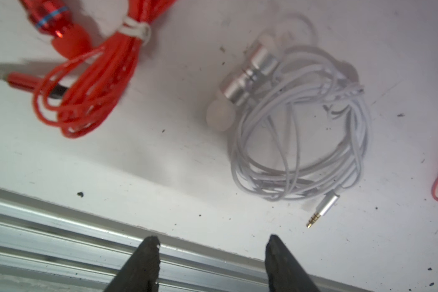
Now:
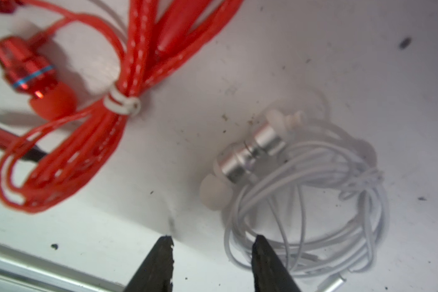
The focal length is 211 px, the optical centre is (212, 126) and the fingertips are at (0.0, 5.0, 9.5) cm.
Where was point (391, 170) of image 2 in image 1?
[371, 88]
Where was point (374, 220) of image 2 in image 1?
[359, 136]
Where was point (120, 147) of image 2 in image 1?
[135, 77]
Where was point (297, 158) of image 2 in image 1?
[288, 76]
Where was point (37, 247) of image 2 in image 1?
[65, 197]
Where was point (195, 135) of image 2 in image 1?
[197, 69]
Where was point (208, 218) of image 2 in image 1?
[215, 151]
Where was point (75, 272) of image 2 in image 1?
[101, 219]
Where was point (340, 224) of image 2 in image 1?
[331, 148]
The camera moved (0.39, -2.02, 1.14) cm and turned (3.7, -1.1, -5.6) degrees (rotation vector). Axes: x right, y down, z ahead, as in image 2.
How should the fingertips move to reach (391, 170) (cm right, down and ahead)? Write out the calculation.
In image 1: (371, 88)
Lens distortion: small, but non-square pixels can throw off triangulation
Depth ≈ 9.0 cm
Right of the camera = (x - centre x) * depth / focal length = (391 - 212) * 9.0 / 211 = 7.6 cm
Down from the camera = (y - centre y) * depth / focal length = (170 - 126) * 9.0 / 211 = 1.9 cm
From the fingertips = (right, down, depth) - fingertips = (7.6, 1.9, 9.0) - (0.0, 5.0, 9.5) = (7.6, -3.1, -0.5) cm
Between the fingers? no
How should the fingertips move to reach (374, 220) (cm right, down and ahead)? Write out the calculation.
In image 1: (359, 136)
Lens distortion: small, but non-square pixels can throw off triangulation
Depth ≈ 10.1 cm
Right of the camera ≈ 7.7 cm
Down from the camera ≈ 4.2 cm
From the fingertips = (right, down, depth) - fingertips = (7.7, 4.2, 10.1) - (0.0, 5.0, 9.5) = (7.7, -0.8, 0.6) cm
Between the fingers? no
